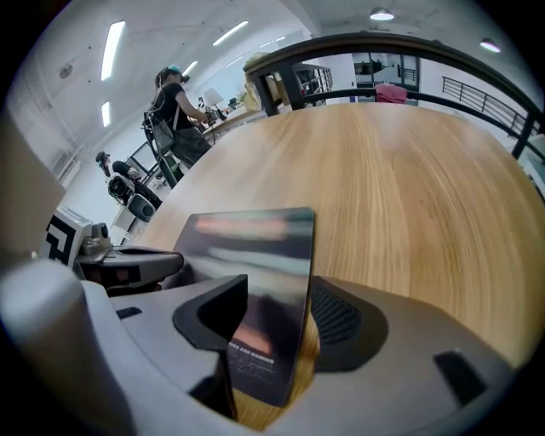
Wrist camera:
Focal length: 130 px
Is the spot at 281,109 nearer than 25 centimetres to the camera or not?
a: Yes b: No
=> b: No
what is distance of the spot at 259,289 to the camera
a: 11.5 centimetres b: 18.6 centimetres
=> a: 11.5 centimetres
Where along the depth axis is the spot at 372,282, counting from the camera?
a: 26.9 centimetres b: 15.1 centimetres c: 8.5 centimetres
=> c: 8.5 centimetres
Which has the larger depth value, the spot at 259,150 or the spot at 207,254?
a: the spot at 259,150 b: the spot at 207,254
=> a: the spot at 259,150
